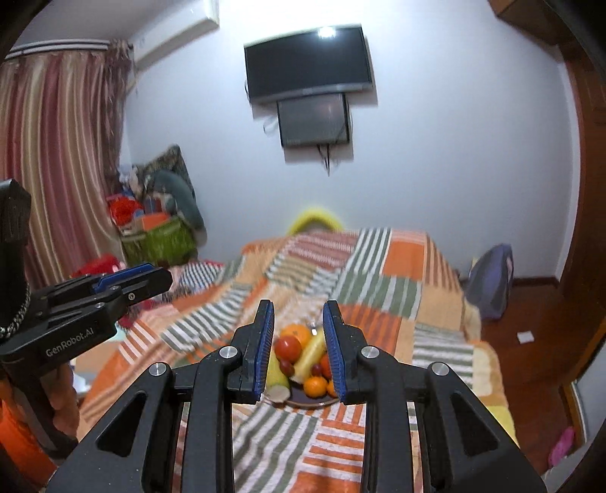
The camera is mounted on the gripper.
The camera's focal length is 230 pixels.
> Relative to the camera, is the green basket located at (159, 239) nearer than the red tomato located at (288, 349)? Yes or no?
no
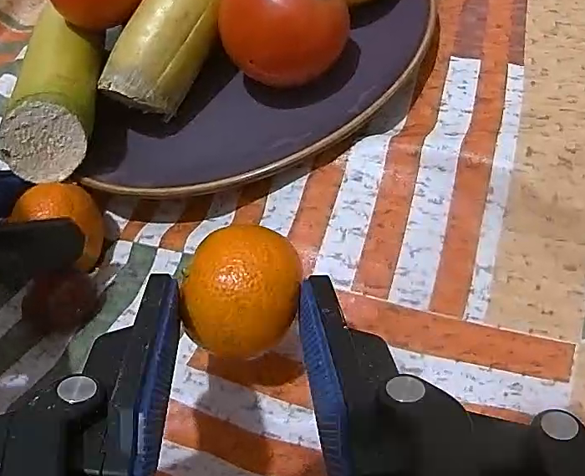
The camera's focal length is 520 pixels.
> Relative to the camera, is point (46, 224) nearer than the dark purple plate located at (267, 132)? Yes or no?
yes
